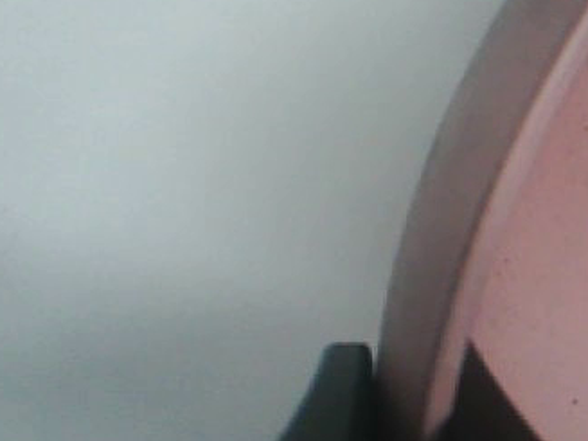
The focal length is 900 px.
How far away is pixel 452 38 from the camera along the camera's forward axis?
0.25m

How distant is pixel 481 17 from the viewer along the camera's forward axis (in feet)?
0.83

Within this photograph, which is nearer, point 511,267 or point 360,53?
point 511,267

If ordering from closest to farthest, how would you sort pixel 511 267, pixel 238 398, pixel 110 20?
1. pixel 511 267
2. pixel 110 20
3. pixel 238 398

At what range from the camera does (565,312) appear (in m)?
0.13

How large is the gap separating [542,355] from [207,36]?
0.13 m

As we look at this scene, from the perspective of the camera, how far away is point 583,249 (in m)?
0.13

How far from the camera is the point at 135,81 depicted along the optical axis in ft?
0.71

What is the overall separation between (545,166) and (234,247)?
0.13 metres

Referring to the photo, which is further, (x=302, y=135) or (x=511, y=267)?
(x=302, y=135)

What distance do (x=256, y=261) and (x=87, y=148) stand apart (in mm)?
53

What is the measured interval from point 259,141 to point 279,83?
0.052 feet

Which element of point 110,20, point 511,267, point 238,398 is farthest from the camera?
point 238,398

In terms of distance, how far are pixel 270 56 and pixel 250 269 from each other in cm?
5.6

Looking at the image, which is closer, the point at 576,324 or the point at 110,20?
the point at 576,324

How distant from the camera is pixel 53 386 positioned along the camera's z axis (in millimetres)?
226

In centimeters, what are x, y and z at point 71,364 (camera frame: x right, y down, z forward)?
(-5.3, 3.4, 22.7)

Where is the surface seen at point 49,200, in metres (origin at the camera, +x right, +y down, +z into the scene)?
(-0.056, -0.005, 0.215)

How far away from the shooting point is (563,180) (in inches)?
4.76

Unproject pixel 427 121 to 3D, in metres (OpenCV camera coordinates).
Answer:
(0.038, -0.028, 0.252)

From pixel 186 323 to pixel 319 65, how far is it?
0.07 m

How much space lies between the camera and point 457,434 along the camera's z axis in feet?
0.30

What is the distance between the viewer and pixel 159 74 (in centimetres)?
21.9
